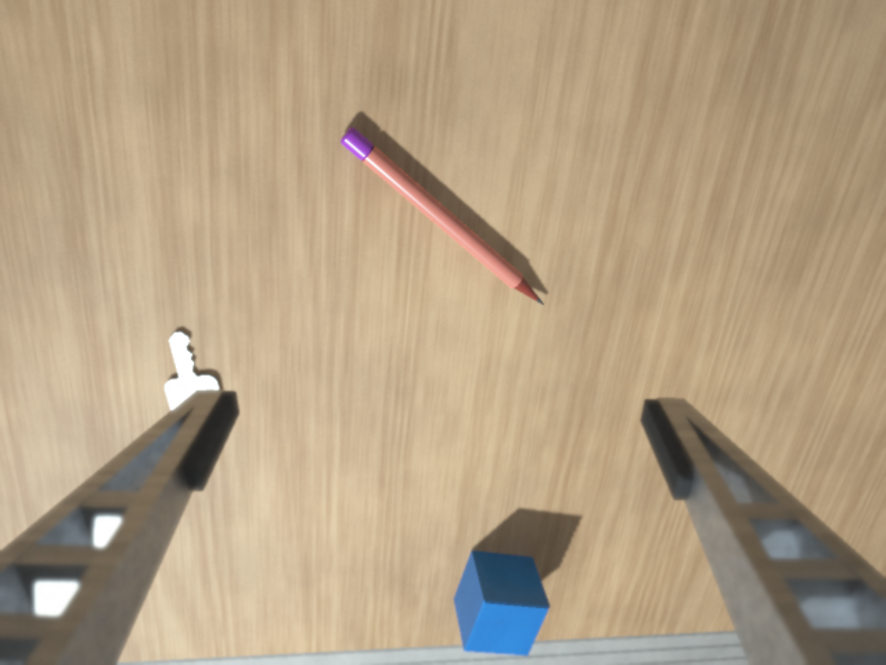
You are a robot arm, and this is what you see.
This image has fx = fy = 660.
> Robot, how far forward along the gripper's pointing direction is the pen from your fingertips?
19.7 centimeters
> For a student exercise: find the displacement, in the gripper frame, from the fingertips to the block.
Right by 3.0 centimeters; down by 24.4 centimeters; forward by 15.9 centimeters
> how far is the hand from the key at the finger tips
24.5 centimeters
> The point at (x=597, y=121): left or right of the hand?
Right
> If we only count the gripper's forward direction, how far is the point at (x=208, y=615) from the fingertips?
17.1 centimeters
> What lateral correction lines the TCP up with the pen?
Left by 0.4 centimeters
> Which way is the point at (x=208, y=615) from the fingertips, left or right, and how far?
Left by 13.8 centimeters
